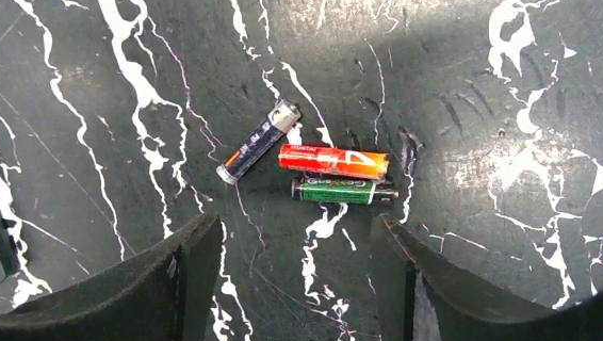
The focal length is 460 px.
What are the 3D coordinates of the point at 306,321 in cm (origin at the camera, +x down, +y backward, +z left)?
(7.1, -21.7, -0.2)

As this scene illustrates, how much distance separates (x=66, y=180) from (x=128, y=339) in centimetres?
16.8

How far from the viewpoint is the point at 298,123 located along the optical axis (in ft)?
0.630

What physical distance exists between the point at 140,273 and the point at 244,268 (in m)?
0.124

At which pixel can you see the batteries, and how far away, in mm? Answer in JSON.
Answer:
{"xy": [335, 162], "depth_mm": 184}

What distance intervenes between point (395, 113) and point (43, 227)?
179mm

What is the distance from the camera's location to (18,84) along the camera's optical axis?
0.693 ft

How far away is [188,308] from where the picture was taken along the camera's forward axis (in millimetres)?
110

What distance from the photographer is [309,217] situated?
0.203 m

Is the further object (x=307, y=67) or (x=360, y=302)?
(x=360, y=302)

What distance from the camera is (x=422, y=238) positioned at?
7.70 inches

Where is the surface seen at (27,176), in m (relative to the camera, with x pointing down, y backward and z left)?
(0.003, -0.224, 0.131)

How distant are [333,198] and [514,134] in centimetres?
7.5

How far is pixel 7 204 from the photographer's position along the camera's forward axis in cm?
23.0

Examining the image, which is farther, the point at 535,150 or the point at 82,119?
the point at 82,119

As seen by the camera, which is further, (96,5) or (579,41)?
(96,5)

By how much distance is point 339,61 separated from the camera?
18.2 cm

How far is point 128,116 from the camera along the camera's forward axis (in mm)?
205
